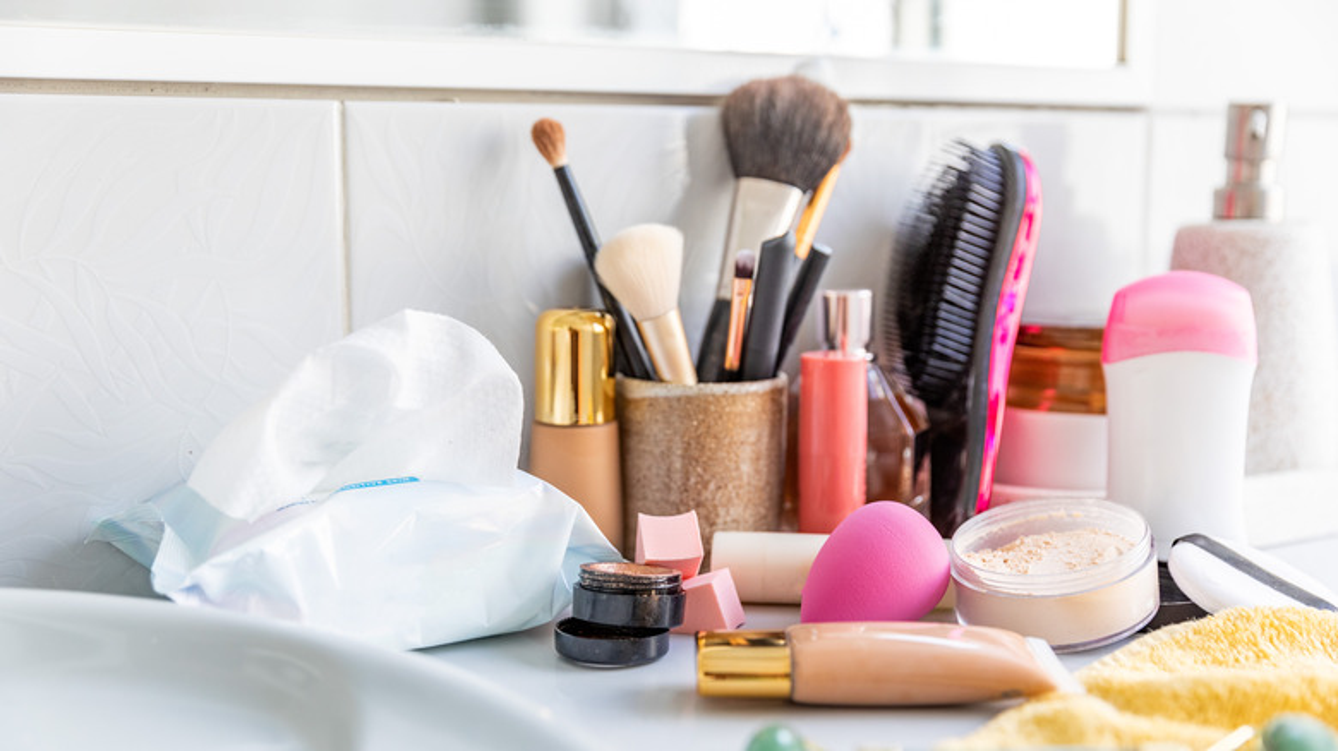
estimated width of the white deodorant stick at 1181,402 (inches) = 2
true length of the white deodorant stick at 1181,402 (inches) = 4
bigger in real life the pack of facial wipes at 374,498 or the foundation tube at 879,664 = pack of facial wipes
